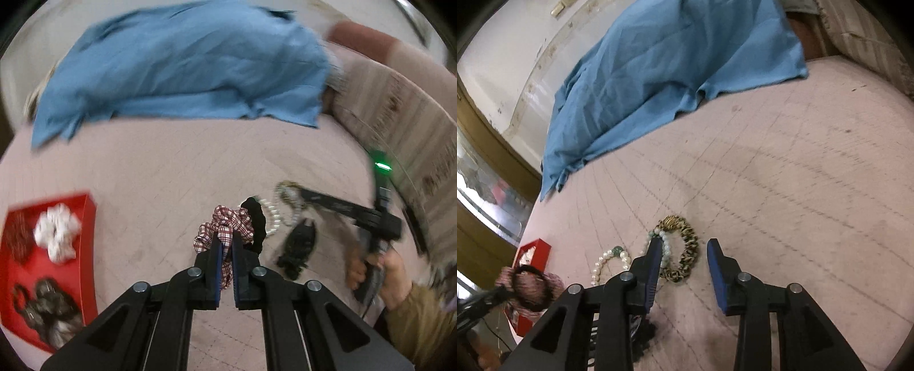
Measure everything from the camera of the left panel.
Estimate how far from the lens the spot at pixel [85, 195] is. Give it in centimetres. 20.0 cm
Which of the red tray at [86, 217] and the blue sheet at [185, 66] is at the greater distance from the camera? the blue sheet
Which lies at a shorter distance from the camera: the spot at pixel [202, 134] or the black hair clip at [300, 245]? the black hair clip at [300, 245]
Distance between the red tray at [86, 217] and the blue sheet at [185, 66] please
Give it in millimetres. 416 mm
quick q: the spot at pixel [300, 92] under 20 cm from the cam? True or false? false
